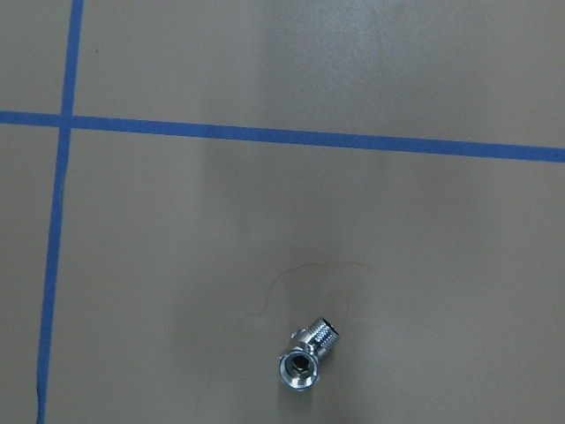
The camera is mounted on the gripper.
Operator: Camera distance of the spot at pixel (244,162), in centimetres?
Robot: ~30.9cm.
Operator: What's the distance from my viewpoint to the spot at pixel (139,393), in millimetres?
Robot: ~317mm.
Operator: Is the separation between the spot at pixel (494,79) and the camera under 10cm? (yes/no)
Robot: No.
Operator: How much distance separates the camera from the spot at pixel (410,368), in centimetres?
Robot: ~29.6cm.
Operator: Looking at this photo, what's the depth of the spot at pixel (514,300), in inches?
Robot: ~11.4in.
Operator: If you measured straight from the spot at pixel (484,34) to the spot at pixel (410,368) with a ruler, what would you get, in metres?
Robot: ~0.247m.
